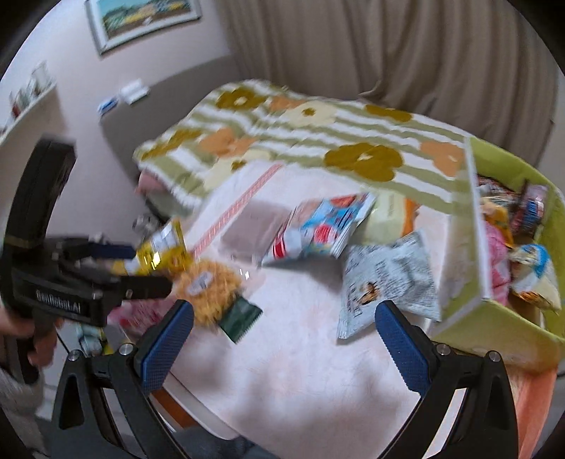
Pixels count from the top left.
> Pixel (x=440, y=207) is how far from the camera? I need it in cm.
The depth is 45.5 centimetres.
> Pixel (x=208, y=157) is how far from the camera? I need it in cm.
The depth is 74.3 centimetres.
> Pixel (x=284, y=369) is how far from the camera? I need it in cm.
The depth is 19.8 centimetres.
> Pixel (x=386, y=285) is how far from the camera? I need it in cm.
The depth is 17.5 centimetres.
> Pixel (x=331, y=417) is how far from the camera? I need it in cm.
The depth is 15.7 centimetres.
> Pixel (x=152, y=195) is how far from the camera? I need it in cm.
The depth is 77.4 centimetres.
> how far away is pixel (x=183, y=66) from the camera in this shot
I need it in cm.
Roughly 87.8 centimetres.
